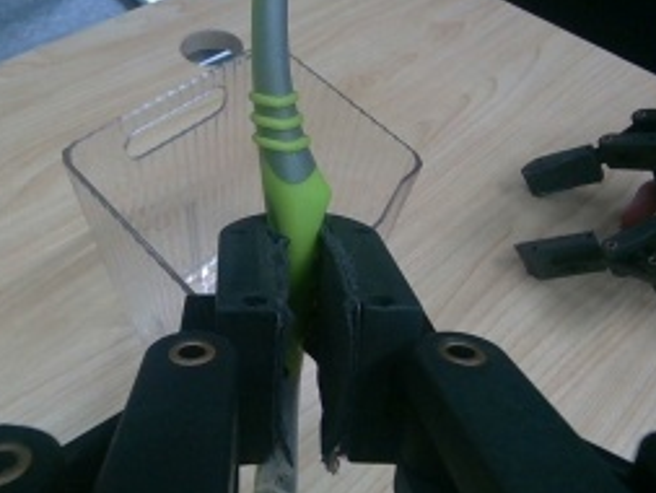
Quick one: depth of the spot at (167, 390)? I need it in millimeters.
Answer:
about 64 mm
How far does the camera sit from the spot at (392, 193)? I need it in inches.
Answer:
about 9.9 in
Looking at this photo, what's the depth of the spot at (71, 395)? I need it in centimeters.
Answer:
about 25.5 cm
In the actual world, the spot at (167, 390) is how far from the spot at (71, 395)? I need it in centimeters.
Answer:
about 22.4 cm
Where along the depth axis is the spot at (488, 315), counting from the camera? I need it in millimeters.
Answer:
about 321 mm
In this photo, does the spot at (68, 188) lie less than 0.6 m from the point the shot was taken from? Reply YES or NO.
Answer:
YES
